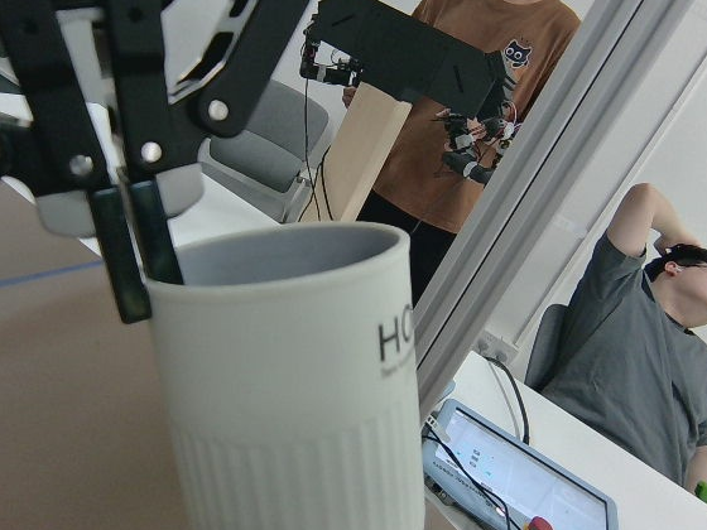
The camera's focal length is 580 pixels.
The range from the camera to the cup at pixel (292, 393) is 152 mm.
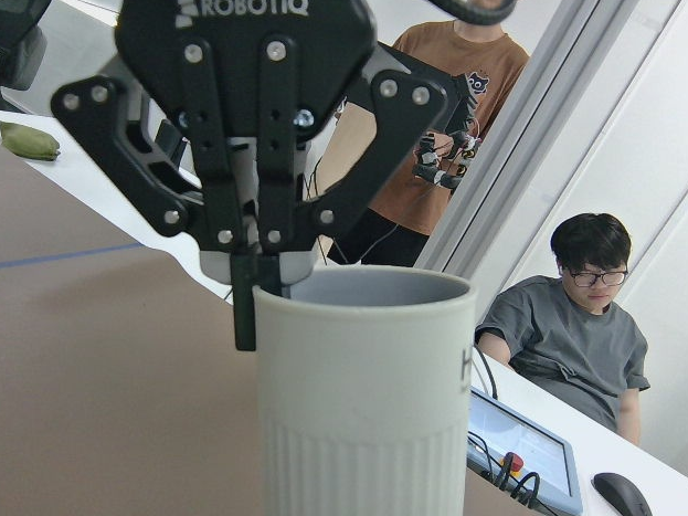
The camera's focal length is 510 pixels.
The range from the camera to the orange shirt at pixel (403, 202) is 1630 mm.
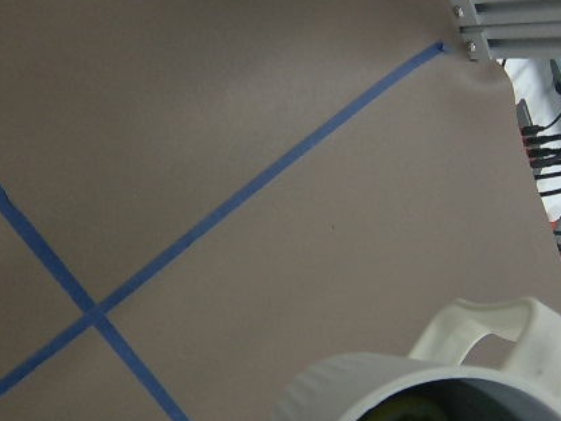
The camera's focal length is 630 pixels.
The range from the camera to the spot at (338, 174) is 500 mm.
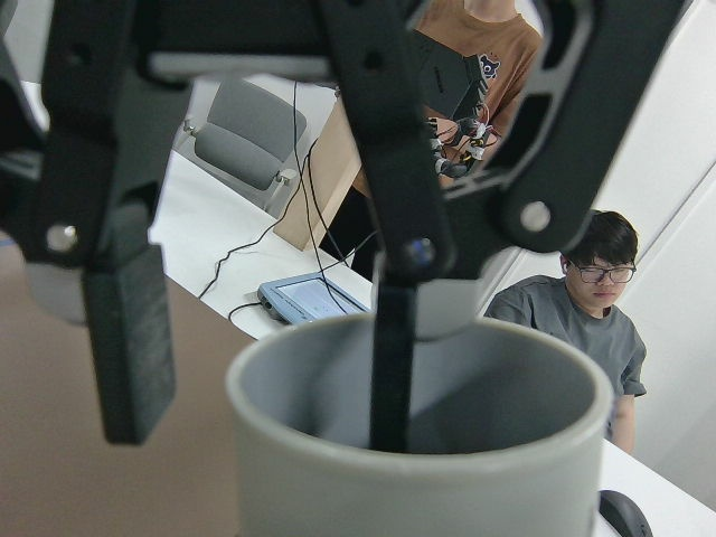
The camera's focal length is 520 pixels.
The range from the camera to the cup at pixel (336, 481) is 87 mm.
